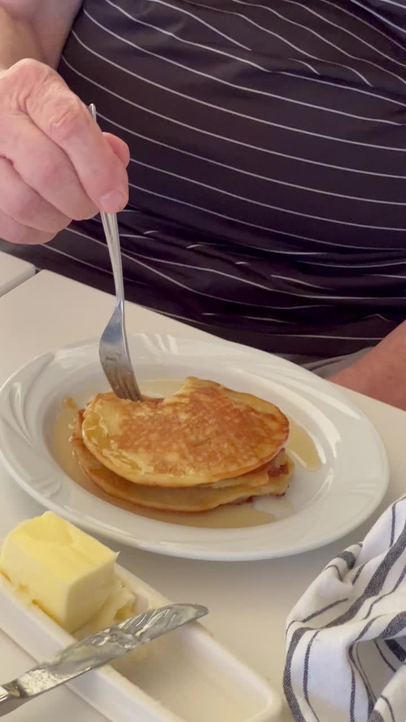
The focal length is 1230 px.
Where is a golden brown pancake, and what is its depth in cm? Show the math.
Position in the image: (184, 494)
Edge pixels: (82, 470), (284, 492)
Apparent size = sqrt((284 - 82)^2 + (492 - 470)^2) = 203 px
Actual size ≈ 11.4 cm
Depth = focal length * actual size / apparent size = 1230 * 11.4 / 203 = 69.1 cm
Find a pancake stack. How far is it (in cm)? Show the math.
Position in the image: (184, 448)
Edge pixels: (71, 442), (284, 450)
Apparent size = sqrt((284 - 71)^2 + (450 - 442)^2) = 213 px
Actual size ≈ 12.1 cm
Depth = focal length * actual size / apparent size = 1230 * 12.1 / 213 = 69.9 cm
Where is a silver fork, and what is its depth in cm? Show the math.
Position in the image: (117, 322)
Edge pixels: (93, 105), (121, 397)
Apparent size = sqrt((121 - 93)^2 + (397 - 105)^2) = 293 px
Actual size ≈ 18.7 cm
Depth = focal length * actual size / apparent size = 1230 * 18.7 / 293 = 78.5 cm
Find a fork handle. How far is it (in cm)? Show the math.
Position in the image: (112, 241)
Edge pixels: (92, 102), (123, 311)
Apparent size = sqrt((123 - 92)^2 + (311 - 102)^2) = 211 px
Actual size ≈ 13.2 cm
Depth = focal length * actual size / apparent size = 1230 * 13.2 / 211 = 76.9 cm
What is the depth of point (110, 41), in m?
1.00
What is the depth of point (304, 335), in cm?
103.6
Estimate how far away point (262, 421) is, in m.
0.73
